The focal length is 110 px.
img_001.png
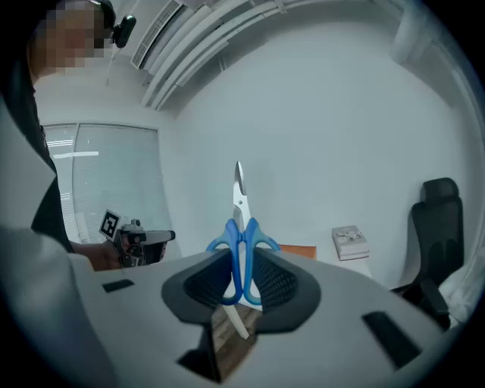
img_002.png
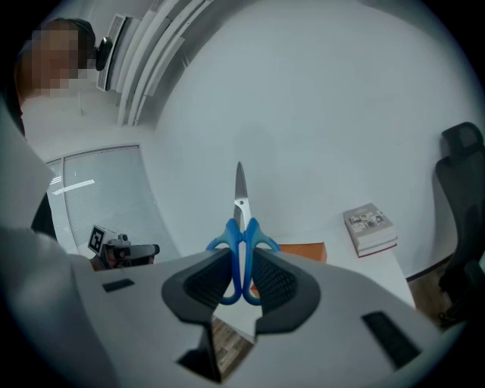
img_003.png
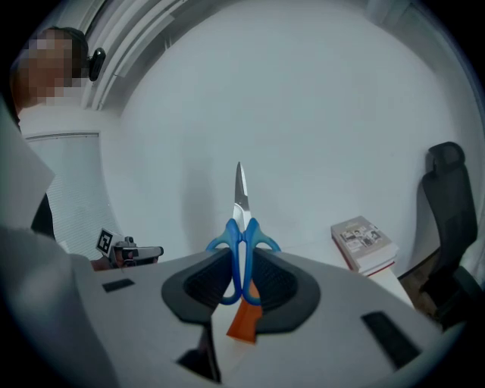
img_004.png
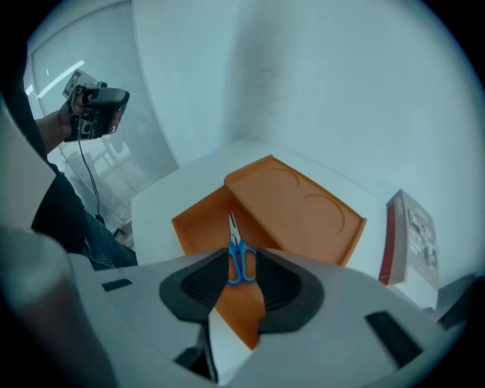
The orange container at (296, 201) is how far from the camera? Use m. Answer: about 0.19 m
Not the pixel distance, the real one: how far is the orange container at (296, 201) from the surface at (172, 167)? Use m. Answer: about 1.40 m
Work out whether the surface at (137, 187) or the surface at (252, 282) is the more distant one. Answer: the surface at (137, 187)
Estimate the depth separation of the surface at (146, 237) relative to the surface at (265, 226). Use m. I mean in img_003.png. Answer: about 0.22 m
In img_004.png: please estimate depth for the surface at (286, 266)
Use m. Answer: about 0.07 m
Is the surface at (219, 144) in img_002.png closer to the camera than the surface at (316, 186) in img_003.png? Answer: no
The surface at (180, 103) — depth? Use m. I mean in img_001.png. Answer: about 1.34 m
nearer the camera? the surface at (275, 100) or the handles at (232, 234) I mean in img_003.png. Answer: the handles at (232, 234)
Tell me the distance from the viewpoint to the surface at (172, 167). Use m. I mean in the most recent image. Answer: about 1.21 m
